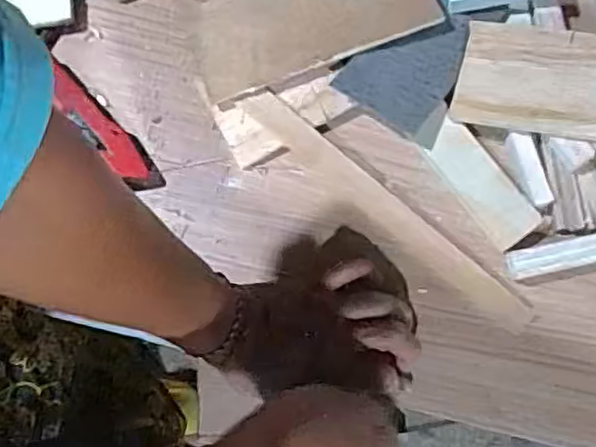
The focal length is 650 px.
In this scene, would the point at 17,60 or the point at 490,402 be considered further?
the point at 490,402

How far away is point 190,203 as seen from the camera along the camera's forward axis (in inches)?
18.45

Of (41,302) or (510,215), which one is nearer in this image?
(41,302)

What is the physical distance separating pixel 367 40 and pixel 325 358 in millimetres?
221

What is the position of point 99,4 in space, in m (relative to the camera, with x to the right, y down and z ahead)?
(-0.150, -0.166, 0.506)

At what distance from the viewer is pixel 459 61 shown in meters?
0.450

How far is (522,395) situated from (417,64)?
236mm

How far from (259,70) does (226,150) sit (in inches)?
2.41

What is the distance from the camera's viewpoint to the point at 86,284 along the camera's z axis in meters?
0.281

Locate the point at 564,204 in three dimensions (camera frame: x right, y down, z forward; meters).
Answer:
(0.181, -0.013, 0.431)

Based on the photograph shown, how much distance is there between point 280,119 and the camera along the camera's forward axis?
46.5 centimetres

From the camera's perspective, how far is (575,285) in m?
0.428

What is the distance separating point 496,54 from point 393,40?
0.072m

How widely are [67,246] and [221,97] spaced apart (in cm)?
22.5

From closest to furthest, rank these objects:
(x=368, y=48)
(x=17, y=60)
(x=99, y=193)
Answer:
1. (x=17, y=60)
2. (x=99, y=193)
3. (x=368, y=48)

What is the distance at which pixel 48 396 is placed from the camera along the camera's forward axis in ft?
1.394

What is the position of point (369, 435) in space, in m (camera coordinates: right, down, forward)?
(0.039, 0.114, 0.348)

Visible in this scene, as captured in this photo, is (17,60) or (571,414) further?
(571,414)

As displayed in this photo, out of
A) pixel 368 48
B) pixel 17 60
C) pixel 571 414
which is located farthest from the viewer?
pixel 368 48

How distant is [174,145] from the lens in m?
0.478

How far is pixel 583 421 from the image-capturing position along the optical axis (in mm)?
410

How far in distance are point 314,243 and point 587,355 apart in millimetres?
198

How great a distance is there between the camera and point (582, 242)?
0.419m
